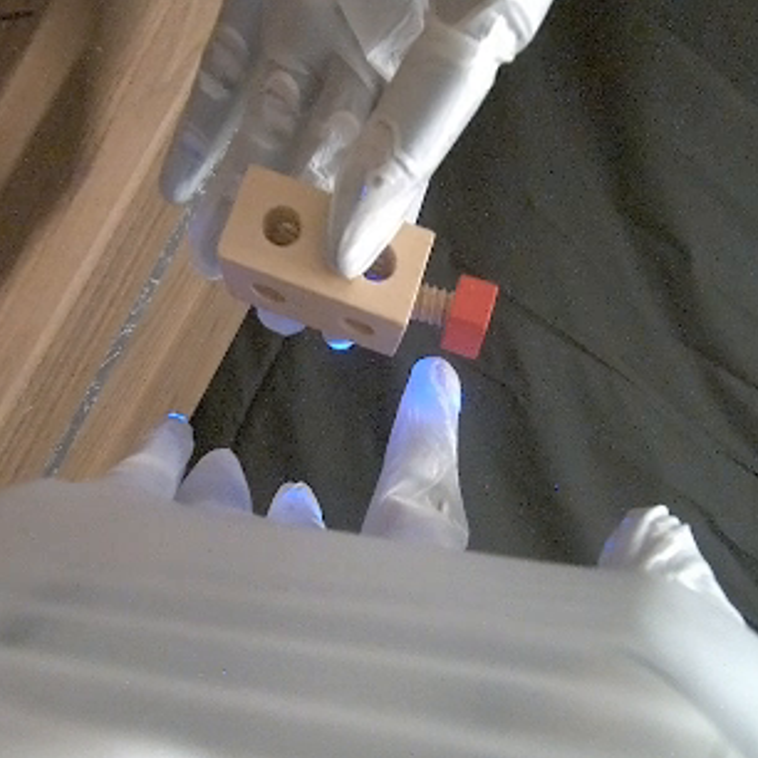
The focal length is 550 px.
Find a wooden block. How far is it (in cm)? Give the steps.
Location: (283, 278)
Endpoints: (228, 225), (415, 297)
Size in the image = sqrt((415 - 228)**2 + (297 - 225)**2) = 200 px
Physical size ~ 6.7 cm
Depth = focal length * physical size / size in the image = 550 * 6.7 / 200 = 18.4 cm
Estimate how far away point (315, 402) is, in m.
0.647
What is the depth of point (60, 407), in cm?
34.6
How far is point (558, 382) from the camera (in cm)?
68.3
